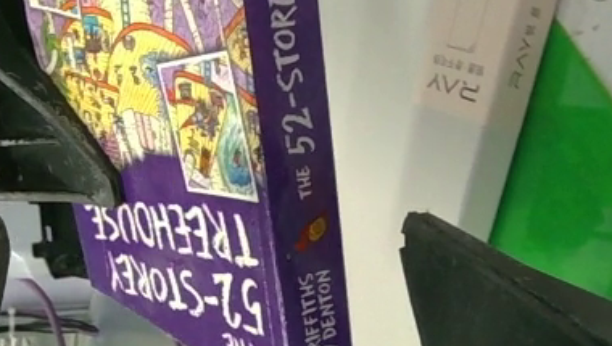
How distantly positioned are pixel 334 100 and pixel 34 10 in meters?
0.254

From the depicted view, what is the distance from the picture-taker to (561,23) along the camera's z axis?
335 millimetres

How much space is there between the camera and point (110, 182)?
0.234 meters

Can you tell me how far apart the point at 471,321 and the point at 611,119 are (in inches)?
9.02

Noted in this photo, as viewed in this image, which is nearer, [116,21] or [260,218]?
[260,218]

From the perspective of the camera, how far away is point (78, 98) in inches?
9.50

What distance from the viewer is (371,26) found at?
437 millimetres

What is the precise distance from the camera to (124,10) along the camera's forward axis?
0.197 meters

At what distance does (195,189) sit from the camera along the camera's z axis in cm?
19.8

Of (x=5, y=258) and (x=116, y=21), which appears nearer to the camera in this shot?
(x=5, y=258)

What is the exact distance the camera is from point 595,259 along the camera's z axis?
12.59 inches

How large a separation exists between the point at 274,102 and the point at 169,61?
40mm

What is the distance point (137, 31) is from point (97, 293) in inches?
31.80

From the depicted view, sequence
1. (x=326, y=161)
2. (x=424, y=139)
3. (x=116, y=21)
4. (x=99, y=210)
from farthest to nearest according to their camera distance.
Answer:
(x=424, y=139) > (x=99, y=210) > (x=116, y=21) > (x=326, y=161)

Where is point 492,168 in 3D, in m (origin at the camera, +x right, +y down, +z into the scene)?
(0.087, -0.003, 0.347)

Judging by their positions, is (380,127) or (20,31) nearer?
(20,31)

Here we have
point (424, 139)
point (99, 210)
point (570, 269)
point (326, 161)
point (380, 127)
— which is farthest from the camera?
point (380, 127)

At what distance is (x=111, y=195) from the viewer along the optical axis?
23.6 cm

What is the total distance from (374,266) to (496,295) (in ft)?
0.997

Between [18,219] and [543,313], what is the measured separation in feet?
1.785

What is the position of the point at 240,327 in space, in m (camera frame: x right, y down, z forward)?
(-0.019, 0.044, 0.201)

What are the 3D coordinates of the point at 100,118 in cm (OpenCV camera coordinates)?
(-7.1, -1.9, 23.1)

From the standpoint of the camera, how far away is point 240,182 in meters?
0.178
